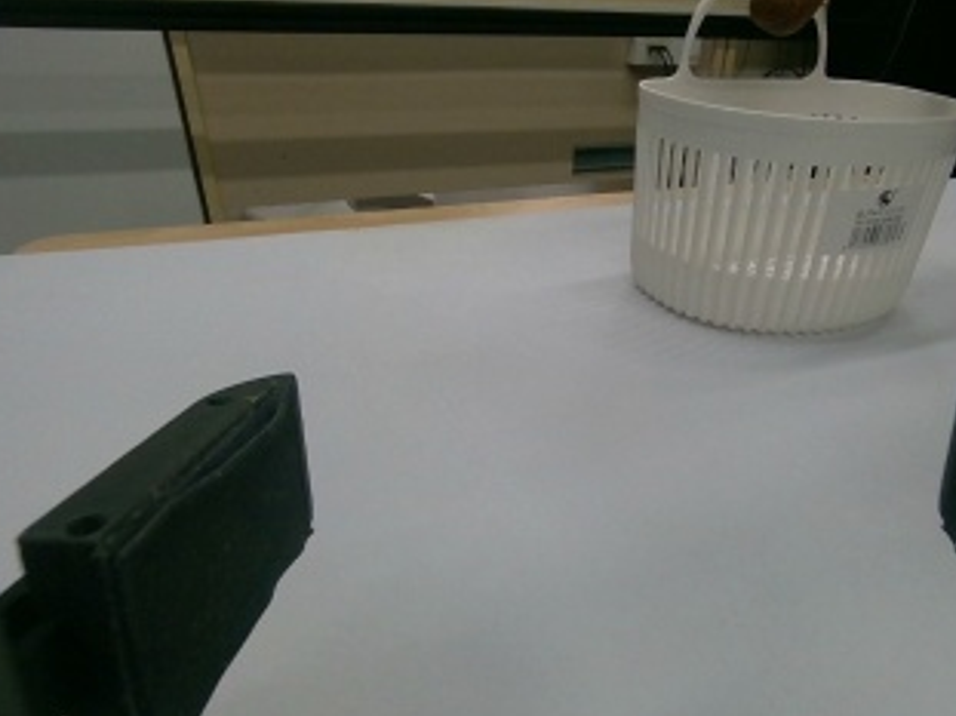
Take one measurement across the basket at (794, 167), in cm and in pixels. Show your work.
True size: about 14.4 cm
Edge pixels: (640, 119), (927, 229)
Size in the image = sqrt((927 - 640)^2 + (229 - 119)^2) = 307 px
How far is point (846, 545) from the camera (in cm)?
20.2
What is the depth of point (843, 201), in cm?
28.1
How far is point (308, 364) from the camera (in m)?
0.279
